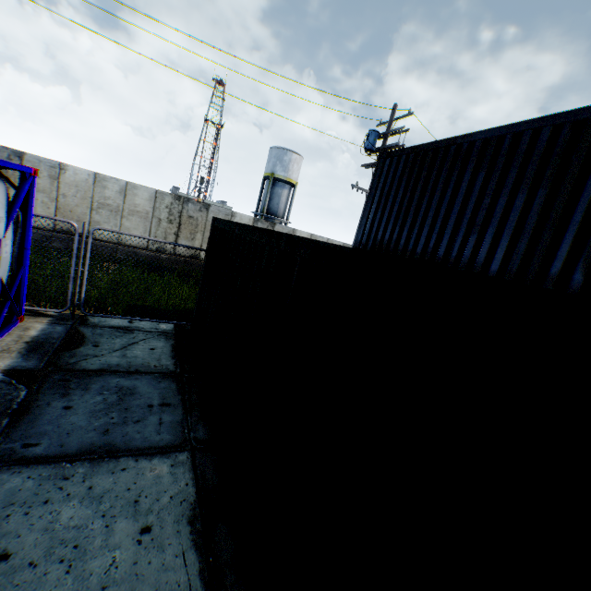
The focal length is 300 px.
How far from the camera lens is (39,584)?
2.23m

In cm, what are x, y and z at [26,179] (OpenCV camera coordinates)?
(-481, -207, 529)

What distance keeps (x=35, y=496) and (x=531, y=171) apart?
794cm

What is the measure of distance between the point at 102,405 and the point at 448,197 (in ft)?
24.4

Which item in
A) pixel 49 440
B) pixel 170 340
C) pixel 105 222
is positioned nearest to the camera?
pixel 49 440

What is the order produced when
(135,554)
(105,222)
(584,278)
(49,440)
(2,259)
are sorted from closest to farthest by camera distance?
(135,554) < (49,440) < (584,278) < (2,259) < (105,222)

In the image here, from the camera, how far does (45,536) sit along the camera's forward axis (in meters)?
2.54

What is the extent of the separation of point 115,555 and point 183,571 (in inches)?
23.3

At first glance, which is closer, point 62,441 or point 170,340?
point 62,441

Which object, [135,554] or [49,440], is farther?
[49,440]

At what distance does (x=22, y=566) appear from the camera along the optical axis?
7.57ft

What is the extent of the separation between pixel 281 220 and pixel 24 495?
33.8 meters

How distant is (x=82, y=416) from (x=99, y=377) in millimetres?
1019

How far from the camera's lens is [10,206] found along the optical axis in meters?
4.94

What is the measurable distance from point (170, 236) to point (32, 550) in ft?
45.7

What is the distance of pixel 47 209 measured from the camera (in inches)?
494

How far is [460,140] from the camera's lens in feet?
20.7

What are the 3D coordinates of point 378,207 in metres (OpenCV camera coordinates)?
(2.34, -2.50, 8.38)

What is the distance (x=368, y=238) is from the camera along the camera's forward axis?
853 centimetres

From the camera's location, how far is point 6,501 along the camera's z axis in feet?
8.93

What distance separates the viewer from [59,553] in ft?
8.04

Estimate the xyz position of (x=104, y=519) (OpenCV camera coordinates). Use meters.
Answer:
(-1.80, 2.12, 2.79)

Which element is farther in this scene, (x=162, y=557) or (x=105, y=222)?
(x=105, y=222)
